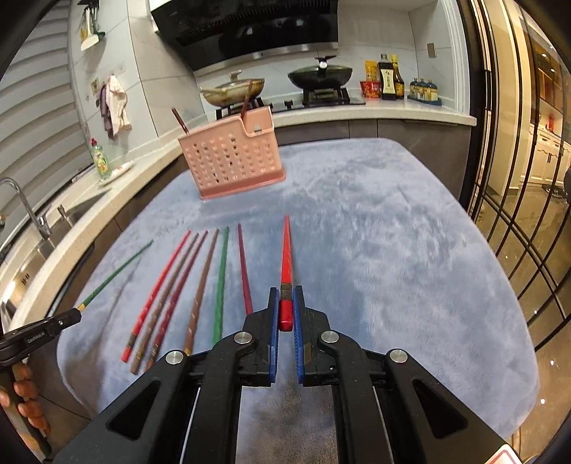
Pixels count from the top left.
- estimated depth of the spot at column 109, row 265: 0.334 m.
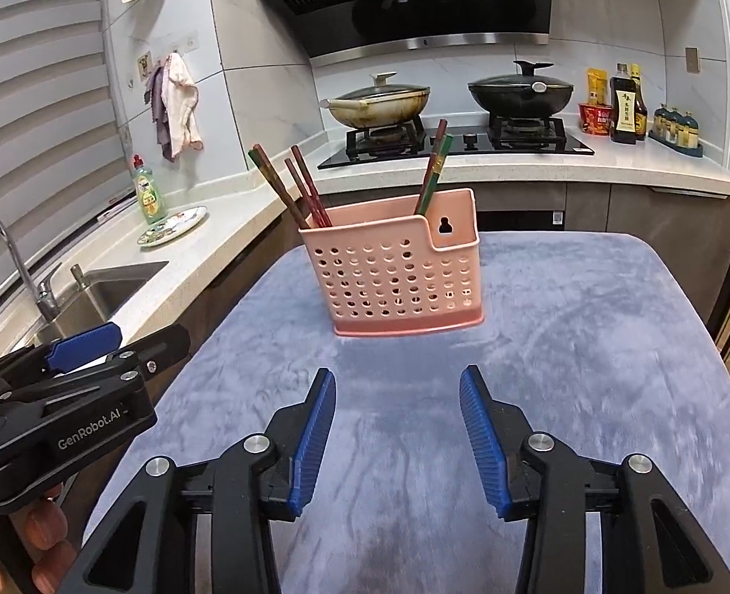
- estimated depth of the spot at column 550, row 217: 0.741 m.
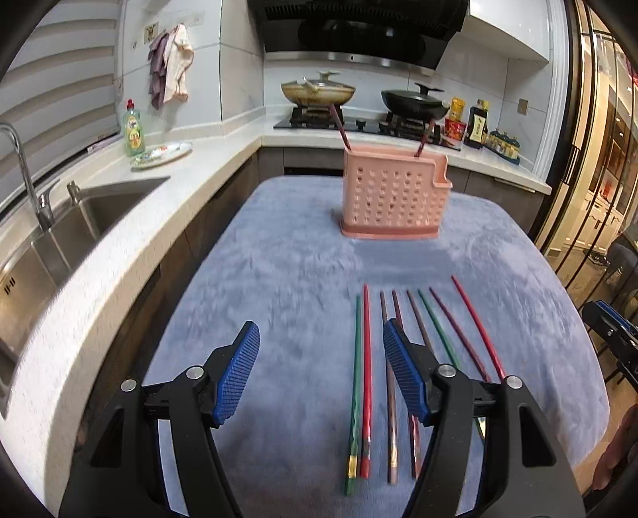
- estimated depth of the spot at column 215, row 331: 0.262 m.
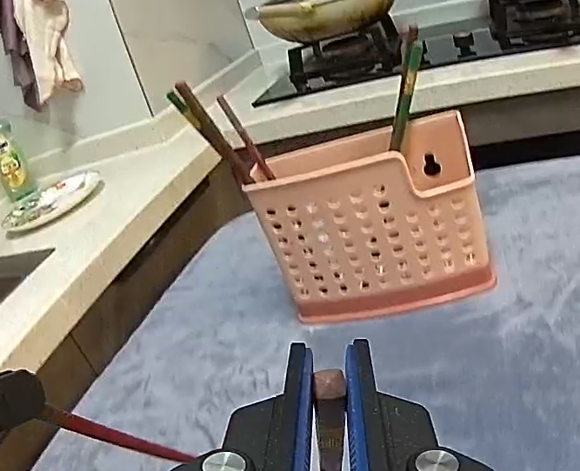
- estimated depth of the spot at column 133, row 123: 1.033 m.
